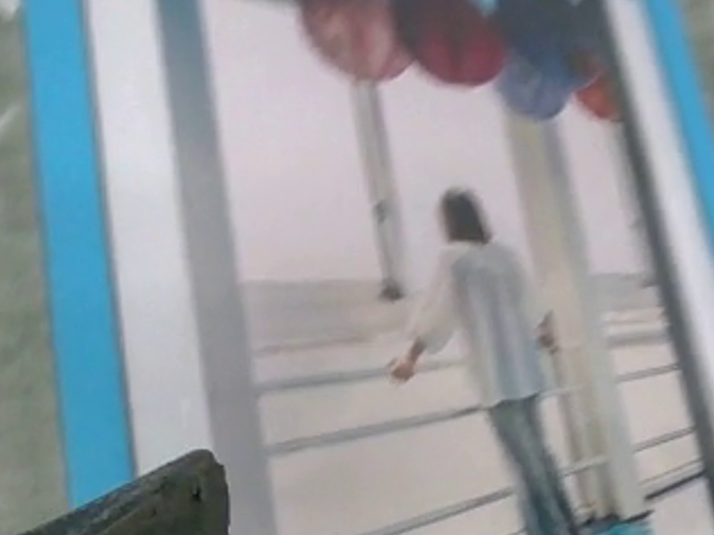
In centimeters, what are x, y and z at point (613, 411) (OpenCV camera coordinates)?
(11.8, 6.6, 43.7)

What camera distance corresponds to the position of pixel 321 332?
407 mm

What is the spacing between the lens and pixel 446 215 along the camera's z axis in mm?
451

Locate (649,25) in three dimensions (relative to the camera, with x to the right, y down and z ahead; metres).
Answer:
(0.166, -0.138, 0.546)

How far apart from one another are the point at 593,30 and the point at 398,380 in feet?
0.794

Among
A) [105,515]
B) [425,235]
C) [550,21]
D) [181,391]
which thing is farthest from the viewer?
[550,21]

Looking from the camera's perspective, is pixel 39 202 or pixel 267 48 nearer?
pixel 39 202

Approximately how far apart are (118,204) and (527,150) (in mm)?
194

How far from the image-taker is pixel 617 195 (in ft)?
1.608

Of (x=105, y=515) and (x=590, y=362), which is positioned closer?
(x=105, y=515)

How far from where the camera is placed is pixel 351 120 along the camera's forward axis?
0.455 meters

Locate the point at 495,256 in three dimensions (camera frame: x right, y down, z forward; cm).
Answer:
(6.5, -0.5, 45.1)

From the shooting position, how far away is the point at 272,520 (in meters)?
0.369

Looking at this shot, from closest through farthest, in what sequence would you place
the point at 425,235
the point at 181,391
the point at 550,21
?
the point at 181,391, the point at 425,235, the point at 550,21

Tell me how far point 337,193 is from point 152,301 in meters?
0.094

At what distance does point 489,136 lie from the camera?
478 mm

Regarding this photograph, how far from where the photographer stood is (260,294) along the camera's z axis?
40.6 cm

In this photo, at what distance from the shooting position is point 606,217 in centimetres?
48.3

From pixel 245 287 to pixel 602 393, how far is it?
167mm

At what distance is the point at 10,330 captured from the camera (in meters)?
0.379

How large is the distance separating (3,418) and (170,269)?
0.262 feet

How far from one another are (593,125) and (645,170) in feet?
0.119
